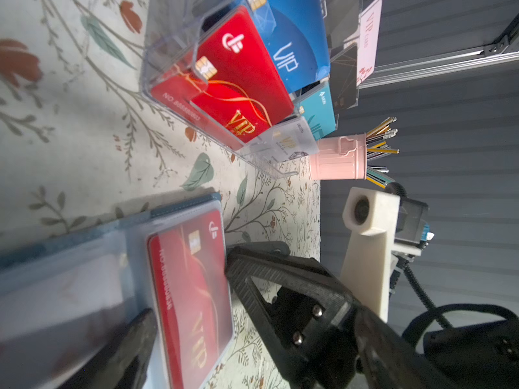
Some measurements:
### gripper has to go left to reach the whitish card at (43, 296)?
Yes

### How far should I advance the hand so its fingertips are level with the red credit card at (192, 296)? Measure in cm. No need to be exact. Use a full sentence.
To be level with the red credit card at (192, 296), the gripper must still advance 2 cm.

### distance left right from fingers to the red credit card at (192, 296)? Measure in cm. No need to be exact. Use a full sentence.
Relative to the jaws, the side-to-side position of the red credit card at (192, 296) is 3 cm left.

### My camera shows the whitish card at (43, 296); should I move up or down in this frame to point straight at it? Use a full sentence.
In the wrist camera frame, the gripper points at the whitish card at (43, 296) by going up.

